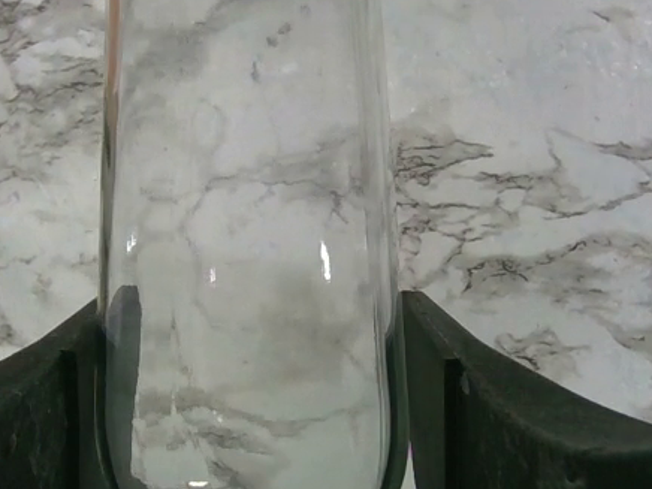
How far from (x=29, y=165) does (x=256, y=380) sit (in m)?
0.283

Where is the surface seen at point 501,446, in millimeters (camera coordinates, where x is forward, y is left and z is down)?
(77, -20, 23)

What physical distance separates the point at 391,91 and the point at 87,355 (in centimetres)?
20.0

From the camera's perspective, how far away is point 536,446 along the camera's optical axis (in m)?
0.066

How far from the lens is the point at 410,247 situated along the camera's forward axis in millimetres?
286

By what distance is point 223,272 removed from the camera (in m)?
0.119

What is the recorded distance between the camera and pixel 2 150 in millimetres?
352

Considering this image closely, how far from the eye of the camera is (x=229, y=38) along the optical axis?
0.121 m

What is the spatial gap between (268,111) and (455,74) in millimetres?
165

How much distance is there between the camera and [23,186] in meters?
0.351

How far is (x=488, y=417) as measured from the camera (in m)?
0.081

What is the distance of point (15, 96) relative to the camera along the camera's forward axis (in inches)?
13.49

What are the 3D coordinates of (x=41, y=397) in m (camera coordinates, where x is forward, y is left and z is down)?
(0.089, 0.040, 0.021)

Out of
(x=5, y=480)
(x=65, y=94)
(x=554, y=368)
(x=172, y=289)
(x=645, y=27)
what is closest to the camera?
(x=5, y=480)

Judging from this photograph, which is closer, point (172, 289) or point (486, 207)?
point (172, 289)

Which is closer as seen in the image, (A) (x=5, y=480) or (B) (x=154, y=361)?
(A) (x=5, y=480)

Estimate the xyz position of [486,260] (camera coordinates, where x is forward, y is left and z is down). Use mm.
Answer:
(277, -67, 7)

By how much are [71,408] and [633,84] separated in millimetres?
231

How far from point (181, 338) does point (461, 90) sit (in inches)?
7.43

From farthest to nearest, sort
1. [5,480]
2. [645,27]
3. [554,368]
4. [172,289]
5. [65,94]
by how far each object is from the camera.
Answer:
[65,94]
[554,368]
[645,27]
[172,289]
[5,480]

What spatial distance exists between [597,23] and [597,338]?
0.406ft

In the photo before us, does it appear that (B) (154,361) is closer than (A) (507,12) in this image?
Yes

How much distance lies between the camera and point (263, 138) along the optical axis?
0.397 feet
